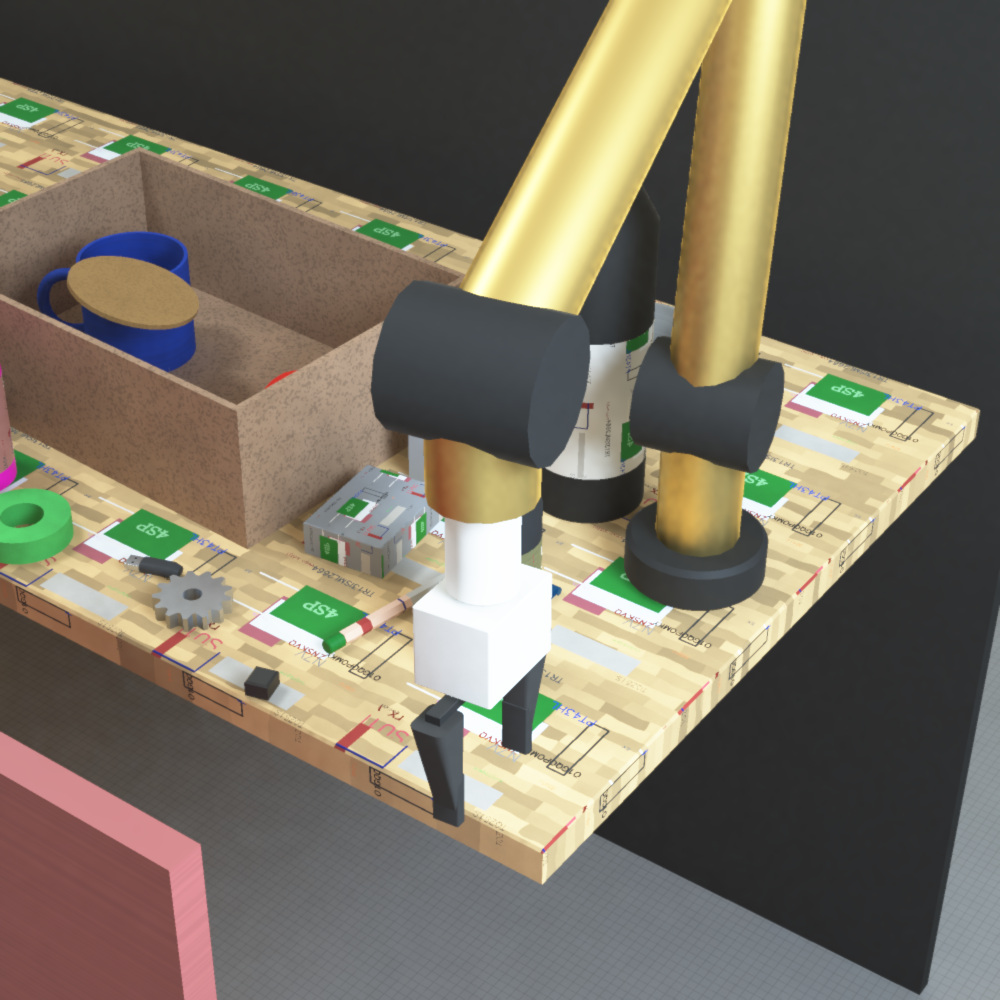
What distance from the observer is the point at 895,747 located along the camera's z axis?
1.999m

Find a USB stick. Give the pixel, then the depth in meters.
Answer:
(153, 566), 1.434 meters

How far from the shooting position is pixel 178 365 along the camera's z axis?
1.675 metres

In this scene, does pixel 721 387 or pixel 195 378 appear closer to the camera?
pixel 721 387

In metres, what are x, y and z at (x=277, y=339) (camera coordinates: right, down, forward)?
(-0.192, -0.139, 1.716)

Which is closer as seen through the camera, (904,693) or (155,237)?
(155,237)

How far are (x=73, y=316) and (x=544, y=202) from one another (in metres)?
0.841

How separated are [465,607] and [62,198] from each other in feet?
2.668

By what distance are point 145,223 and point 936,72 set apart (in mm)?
704

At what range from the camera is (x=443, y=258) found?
1.849 m

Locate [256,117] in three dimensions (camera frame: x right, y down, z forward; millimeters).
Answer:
(-260, -408, 2122)

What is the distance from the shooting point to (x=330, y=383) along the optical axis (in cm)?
147.3

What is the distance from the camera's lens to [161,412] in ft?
4.786

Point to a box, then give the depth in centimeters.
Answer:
(371, 522), 144.8 centimeters

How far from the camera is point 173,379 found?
143.4cm

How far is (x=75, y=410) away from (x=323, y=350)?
25.2 cm

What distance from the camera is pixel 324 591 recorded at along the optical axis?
1426mm

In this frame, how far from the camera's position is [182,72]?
2158 mm
